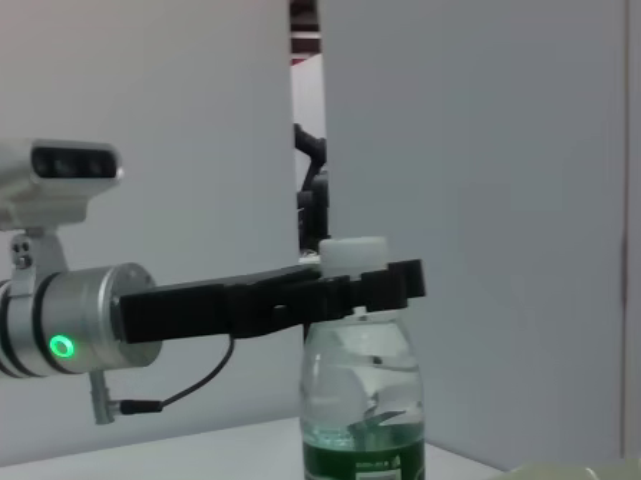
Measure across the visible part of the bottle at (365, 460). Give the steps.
Actual size ≈ 5.7 cm
Edges: (304, 463), (423, 458)
Size in the image = √((423 - 304)² + (463 - 458)²) = 119 px
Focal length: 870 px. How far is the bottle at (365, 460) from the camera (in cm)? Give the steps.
Distance from the camera = focal length · actual size / size in the image = 870 · 5.7 / 119 = 41.7 cm
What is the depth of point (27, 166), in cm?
46.2
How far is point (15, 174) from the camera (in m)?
0.467
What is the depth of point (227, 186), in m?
0.918
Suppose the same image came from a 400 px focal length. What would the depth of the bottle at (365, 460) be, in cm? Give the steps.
Distance from the camera = focal length · actual size / size in the image = 400 · 5.7 / 119 = 19.2 cm
